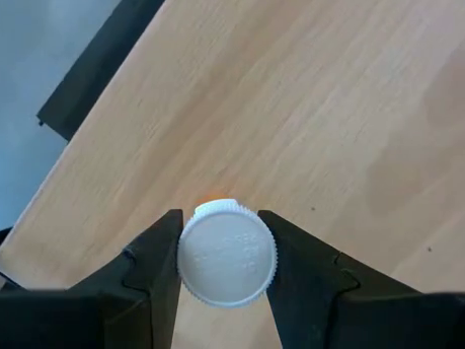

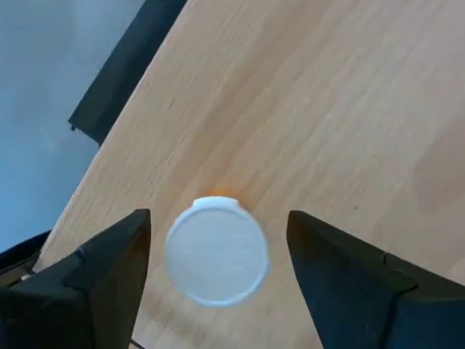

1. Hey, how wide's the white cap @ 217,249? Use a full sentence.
The estimated width of the white cap @ 217,249 is 2.7 cm.
